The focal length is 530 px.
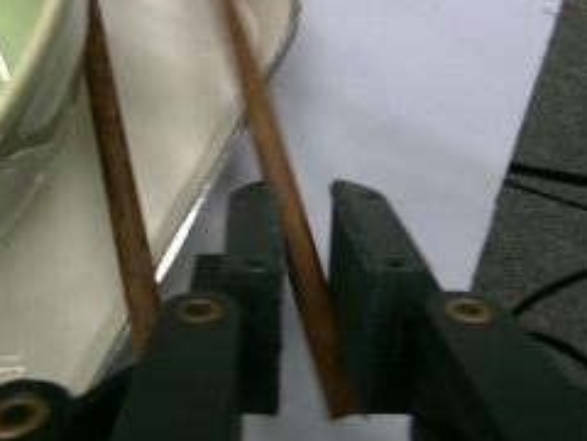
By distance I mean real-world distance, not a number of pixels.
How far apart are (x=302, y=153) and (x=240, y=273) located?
0.227ft

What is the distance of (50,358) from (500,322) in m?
0.092

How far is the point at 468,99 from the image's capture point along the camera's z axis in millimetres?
150

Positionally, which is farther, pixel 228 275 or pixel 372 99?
pixel 372 99

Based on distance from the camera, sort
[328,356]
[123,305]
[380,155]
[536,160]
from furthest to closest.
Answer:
[536,160]
[380,155]
[123,305]
[328,356]

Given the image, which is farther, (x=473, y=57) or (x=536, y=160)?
(x=536, y=160)

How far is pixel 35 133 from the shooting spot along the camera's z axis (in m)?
0.077

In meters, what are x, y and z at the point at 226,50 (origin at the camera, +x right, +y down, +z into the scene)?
(-0.018, -0.046, 0.141)

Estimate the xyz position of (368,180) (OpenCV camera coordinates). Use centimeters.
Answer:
(1.9, -1.1, 13.8)

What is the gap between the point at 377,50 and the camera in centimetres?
15.0

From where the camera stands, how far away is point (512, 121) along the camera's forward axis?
0.150 meters

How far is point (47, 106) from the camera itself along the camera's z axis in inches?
2.97

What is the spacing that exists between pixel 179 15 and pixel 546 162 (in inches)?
33.87

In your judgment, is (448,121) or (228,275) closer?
(228,275)

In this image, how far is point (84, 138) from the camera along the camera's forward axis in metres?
0.128

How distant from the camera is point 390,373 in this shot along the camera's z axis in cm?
7.8

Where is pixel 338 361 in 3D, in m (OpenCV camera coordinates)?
(0.007, 0.023, 0.090)

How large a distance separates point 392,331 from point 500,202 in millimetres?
836

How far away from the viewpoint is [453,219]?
0.139 meters

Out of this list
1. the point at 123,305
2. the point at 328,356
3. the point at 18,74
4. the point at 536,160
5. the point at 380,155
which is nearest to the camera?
the point at 18,74

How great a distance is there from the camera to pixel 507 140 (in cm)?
14.8

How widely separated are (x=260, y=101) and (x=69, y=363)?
2.83 inches
